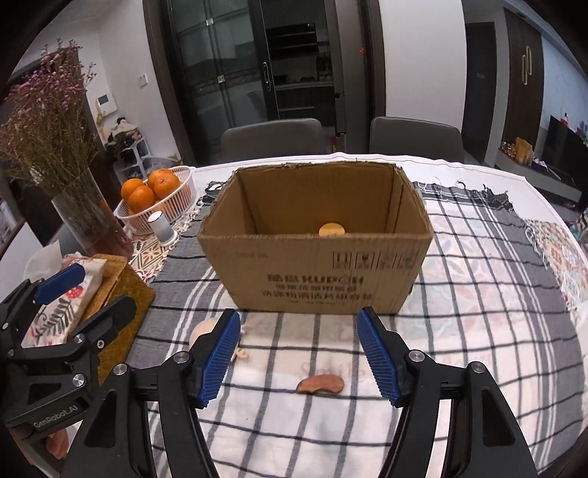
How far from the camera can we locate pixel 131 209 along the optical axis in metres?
0.432

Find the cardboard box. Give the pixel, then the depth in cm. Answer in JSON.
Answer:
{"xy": [316, 268], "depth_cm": 22.3}

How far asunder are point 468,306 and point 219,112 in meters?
1.811

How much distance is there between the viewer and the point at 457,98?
3.128 feet

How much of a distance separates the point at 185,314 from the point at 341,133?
1.714m

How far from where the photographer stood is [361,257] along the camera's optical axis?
203 millimetres

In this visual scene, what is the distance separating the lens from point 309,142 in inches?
26.55

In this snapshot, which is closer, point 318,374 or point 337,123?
point 318,374

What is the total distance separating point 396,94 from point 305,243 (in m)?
1.453

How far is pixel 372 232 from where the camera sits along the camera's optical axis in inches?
14.38

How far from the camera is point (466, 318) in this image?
0.840ft

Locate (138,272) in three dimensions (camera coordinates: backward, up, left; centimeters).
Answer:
(-40.9, -4.2, 34.8)

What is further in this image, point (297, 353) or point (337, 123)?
point (337, 123)

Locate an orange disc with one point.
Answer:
[331, 230]

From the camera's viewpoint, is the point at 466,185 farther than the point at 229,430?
Yes

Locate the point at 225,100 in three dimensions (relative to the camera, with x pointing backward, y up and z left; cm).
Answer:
(-132.4, 111.1, 52.2)

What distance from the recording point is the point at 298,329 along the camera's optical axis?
292 millimetres

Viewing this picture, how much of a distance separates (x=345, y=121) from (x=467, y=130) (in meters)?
2.453

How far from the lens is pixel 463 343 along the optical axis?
233mm
